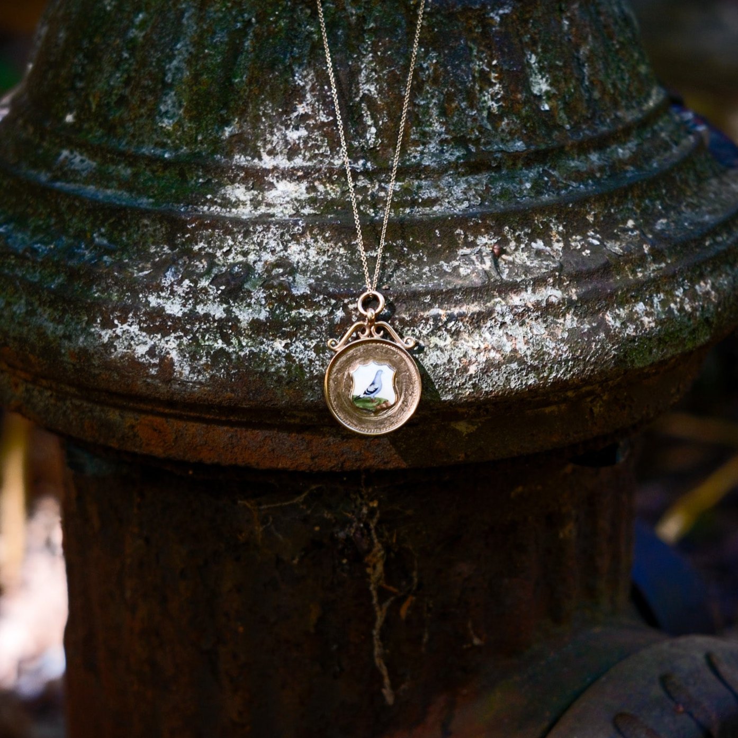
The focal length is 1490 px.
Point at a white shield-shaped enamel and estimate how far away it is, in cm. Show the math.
Position in the image: (368, 377)
Endpoints: (352, 371), (394, 387)
Span in pixels = sqrt((394 - 352)^2 + (387 - 371)^2) = 45 px
Physical span: about 1.3 cm
Depth = focal length * physical span / span in pixels = 1490 * 1.3 / 45 = 43.0 cm
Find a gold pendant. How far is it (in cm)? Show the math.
Position in the image: (372, 375)
Endpoints: (370, 290), (374, 434)
Span in pixels = sqrt((374 - 370)^2 + (434 - 290)^2) = 144 px
Physical span: about 4.2 cm
Depth = focal length * physical span / span in pixels = 1490 * 4.2 / 144 = 43.5 cm
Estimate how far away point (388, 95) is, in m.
0.473
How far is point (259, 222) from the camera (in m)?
0.462
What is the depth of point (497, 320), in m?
0.453
